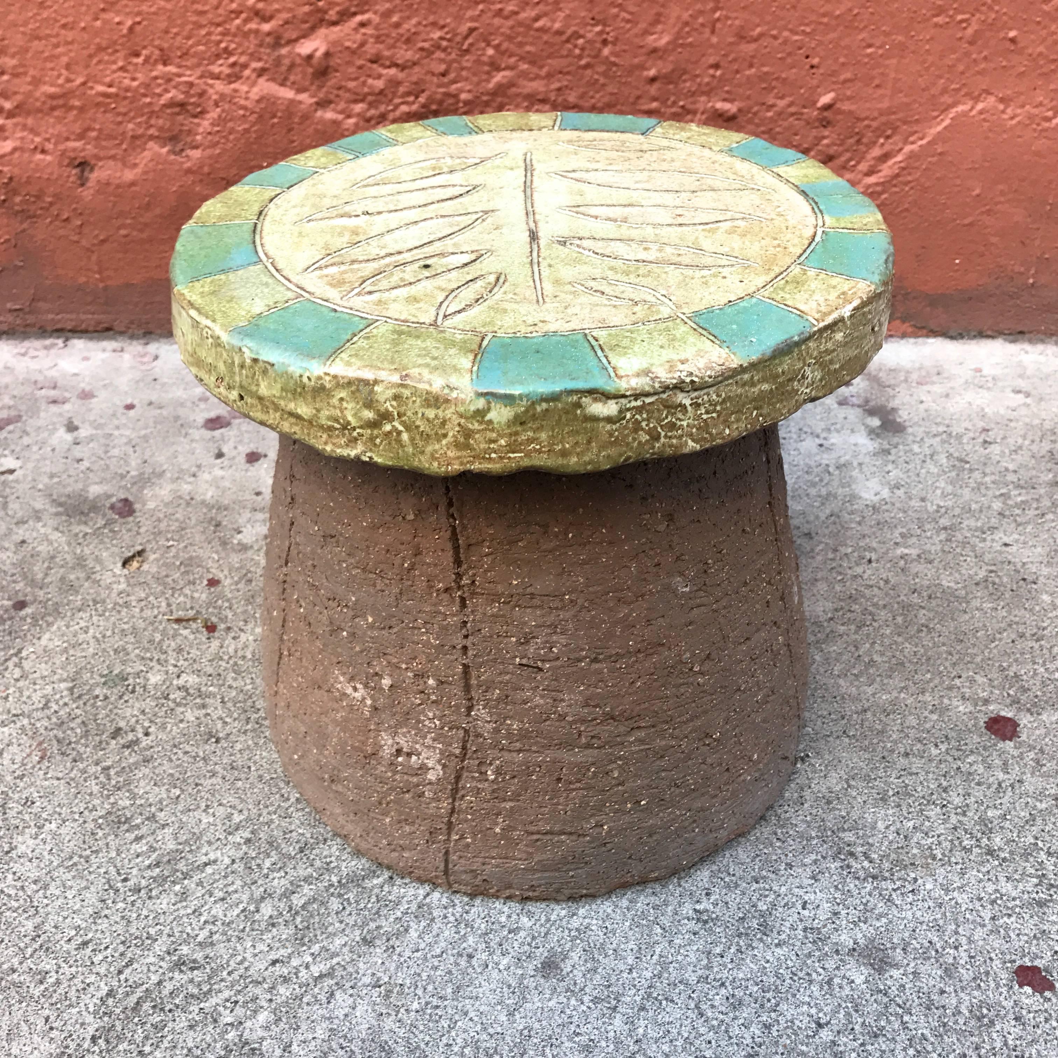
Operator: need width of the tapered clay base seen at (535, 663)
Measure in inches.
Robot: Roughly 11.0 inches
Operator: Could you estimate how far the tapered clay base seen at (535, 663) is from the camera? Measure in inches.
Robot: Roughly 33.0 inches
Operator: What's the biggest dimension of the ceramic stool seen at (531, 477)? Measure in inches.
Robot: Roughly 15.6 inches
